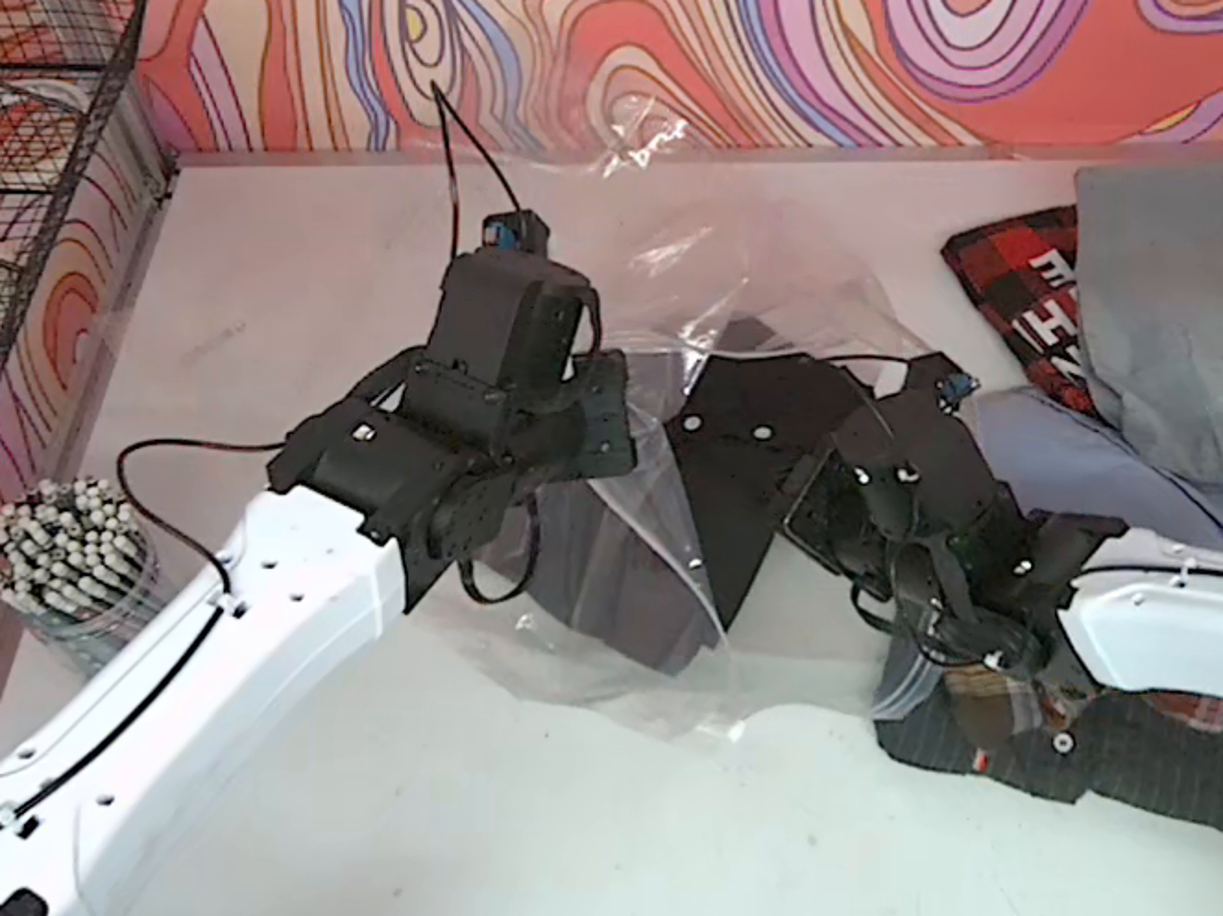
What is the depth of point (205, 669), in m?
0.481
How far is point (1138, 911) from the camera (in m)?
0.846
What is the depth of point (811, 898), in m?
0.831
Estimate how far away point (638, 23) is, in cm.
115.9
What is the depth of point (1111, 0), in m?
1.157
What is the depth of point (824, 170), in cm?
125.8
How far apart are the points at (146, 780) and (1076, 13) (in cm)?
95.6
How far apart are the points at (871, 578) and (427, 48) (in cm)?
66.9
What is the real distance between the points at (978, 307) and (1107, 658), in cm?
50.7
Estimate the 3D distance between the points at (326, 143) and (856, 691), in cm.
70.7
